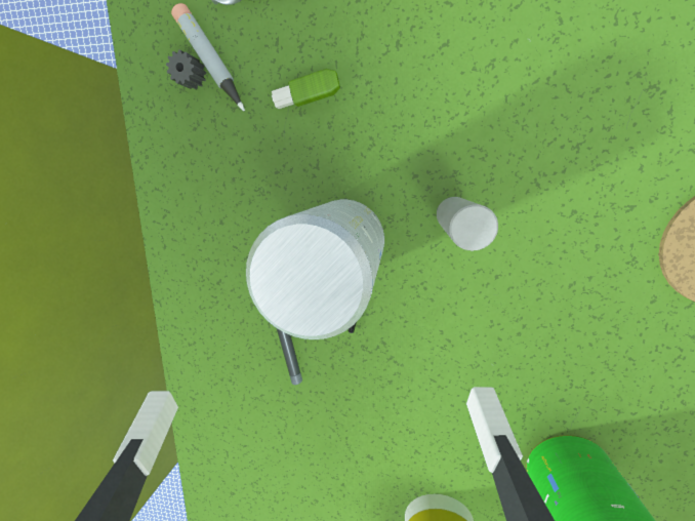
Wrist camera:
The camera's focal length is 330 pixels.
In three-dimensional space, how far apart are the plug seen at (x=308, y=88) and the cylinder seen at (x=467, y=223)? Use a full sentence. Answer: The Euclidean distance from the plug seen at (x=308, y=88) to the cylinder seen at (x=467, y=223) measures 15.5 cm.
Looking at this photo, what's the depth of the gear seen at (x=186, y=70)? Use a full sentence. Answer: The gear seen at (x=186, y=70) lies at roughly 25.1 cm from the camera.
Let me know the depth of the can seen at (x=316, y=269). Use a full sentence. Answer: The distance from the camera to the can seen at (x=316, y=269) is 16.2 cm.
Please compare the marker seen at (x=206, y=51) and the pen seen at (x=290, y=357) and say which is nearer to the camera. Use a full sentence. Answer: Between the marker seen at (x=206, y=51) and the pen seen at (x=290, y=357), the one more in the foreground is the marker.
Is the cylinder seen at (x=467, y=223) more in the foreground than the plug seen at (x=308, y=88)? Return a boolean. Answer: True
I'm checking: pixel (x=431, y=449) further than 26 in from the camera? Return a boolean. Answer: False
